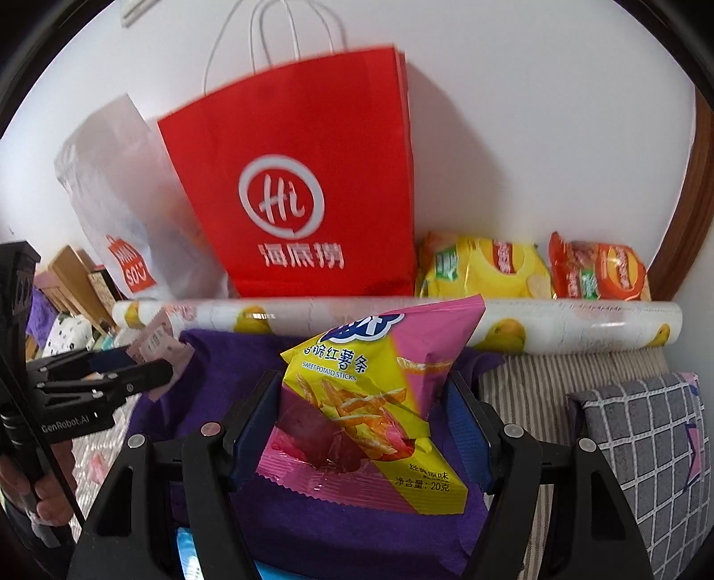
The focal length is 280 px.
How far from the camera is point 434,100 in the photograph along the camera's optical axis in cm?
22.4

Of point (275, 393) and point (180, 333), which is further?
point (180, 333)

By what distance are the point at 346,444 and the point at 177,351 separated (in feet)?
0.474

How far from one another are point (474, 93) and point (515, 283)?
0.707 ft

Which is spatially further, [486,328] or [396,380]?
[486,328]

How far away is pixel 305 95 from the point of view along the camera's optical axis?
0.153 meters

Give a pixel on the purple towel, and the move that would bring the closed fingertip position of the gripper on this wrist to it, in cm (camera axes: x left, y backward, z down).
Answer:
[339,531], offset (1.9, -3.2, 14.2)

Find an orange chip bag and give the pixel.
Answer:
(603, 272)

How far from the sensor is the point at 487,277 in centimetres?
27.8

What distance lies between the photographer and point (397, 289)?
28.2cm

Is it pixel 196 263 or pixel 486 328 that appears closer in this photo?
pixel 486 328

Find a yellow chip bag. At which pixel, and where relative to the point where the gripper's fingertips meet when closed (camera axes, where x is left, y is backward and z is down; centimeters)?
[487, 267], offset (-13.7, -15.3, -7.7)

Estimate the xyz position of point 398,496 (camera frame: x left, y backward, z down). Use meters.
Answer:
(-0.014, -0.086, 0.074)

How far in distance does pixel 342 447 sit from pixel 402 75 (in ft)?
0.744

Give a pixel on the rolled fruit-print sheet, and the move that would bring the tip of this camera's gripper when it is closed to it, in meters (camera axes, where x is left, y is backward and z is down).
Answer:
(558, 328), offset (-0.184, -0.083, -0.014)

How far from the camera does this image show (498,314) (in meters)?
0.225

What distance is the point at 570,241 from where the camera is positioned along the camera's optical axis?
0.281 meters

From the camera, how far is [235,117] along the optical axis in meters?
0.166

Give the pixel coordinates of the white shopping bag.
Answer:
(116, 214)

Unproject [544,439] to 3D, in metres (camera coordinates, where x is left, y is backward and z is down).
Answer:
(-0.168, -0.191, 0.125)

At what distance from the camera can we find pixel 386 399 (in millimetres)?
94

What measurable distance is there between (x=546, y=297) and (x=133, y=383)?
0.389 m
